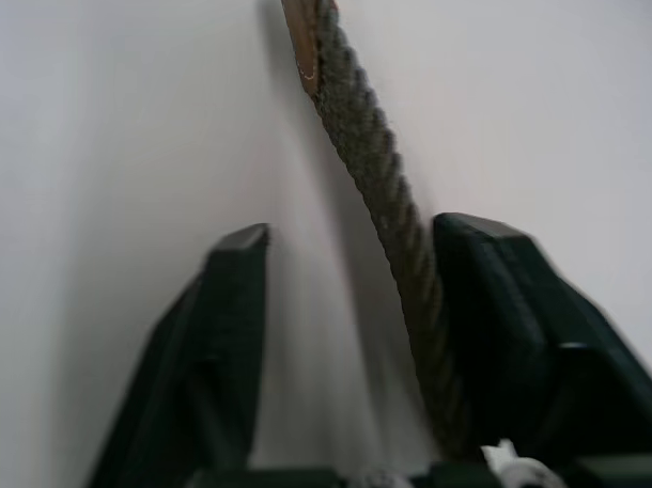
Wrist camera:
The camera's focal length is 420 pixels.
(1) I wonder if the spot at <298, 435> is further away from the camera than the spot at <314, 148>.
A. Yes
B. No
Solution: B.
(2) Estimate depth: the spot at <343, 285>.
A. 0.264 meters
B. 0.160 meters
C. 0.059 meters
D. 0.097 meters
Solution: D.
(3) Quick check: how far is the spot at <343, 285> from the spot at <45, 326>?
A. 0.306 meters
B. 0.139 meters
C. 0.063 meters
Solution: C.
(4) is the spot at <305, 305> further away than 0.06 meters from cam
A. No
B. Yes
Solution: B.
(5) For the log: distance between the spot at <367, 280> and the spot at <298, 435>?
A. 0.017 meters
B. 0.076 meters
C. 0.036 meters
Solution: C.
